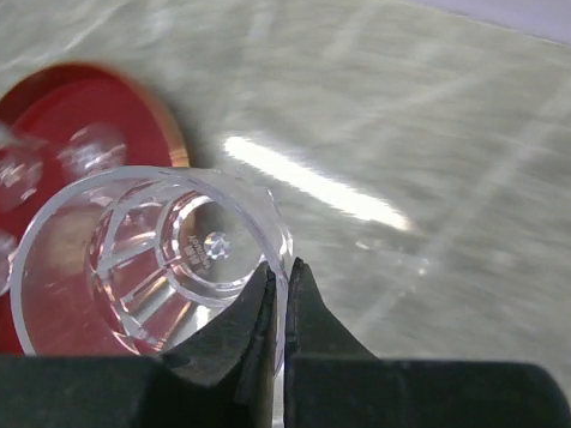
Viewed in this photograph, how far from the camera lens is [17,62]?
1.637 feet

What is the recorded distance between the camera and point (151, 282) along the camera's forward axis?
0.685ft

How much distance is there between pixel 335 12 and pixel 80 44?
0.261 m

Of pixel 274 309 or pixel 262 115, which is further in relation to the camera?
pixel 262 115

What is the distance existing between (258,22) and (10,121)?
0.931 feet

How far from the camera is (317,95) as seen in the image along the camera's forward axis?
0.346 metres

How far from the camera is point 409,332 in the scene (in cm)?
30.2

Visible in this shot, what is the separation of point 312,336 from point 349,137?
0.854 ft

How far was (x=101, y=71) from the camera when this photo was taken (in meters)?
0.415

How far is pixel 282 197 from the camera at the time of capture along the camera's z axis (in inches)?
13.79

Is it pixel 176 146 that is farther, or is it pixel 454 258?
pixel 176 146

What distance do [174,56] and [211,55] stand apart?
0.038 metres

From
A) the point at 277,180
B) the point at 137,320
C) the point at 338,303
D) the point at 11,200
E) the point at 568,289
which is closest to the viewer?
the point at 137,320

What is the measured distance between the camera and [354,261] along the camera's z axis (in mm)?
322

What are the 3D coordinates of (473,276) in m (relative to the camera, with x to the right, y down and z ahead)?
(0.117, 0.039, 0.288)

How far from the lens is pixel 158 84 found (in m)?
0.412

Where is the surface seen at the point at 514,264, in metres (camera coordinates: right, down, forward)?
(0.138, 0.030, 0.279)

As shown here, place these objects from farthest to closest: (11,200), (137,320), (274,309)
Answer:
(11,200)
(137,320)
(274,309)

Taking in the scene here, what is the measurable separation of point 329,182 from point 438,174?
0.075 m

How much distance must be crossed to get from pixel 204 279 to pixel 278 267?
0.098 m

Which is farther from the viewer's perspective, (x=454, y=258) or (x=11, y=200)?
(x=11, y=200)

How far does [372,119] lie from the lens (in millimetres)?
326

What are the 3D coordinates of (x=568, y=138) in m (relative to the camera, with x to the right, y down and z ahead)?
(0.167, -0.045, 0.272)
